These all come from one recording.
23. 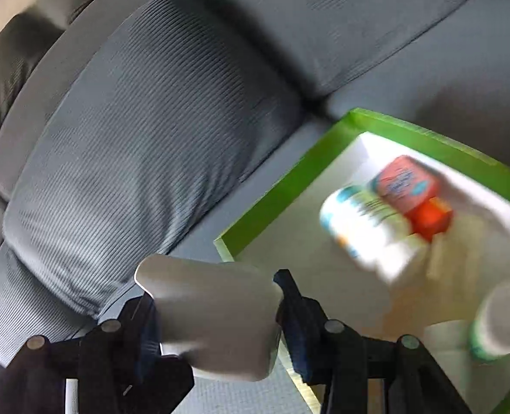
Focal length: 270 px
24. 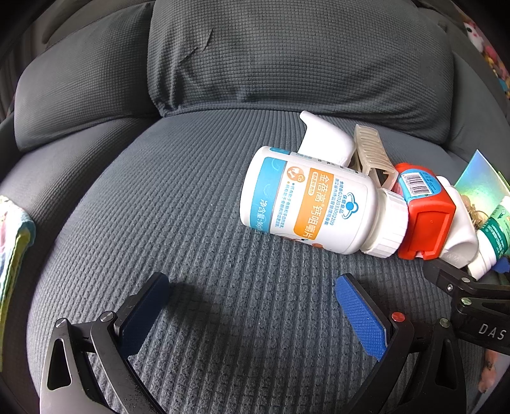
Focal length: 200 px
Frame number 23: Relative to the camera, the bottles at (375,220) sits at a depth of 19.3cm.
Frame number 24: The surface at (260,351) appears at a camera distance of 8.2cm.
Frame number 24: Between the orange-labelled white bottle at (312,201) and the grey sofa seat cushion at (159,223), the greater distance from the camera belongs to the grey sofa seat cushion.
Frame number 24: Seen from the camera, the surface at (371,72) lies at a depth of 21.1cm.
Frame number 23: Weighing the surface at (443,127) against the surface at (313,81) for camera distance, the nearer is the surface at (443,127).
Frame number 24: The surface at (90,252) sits 11.8cm from the camera.
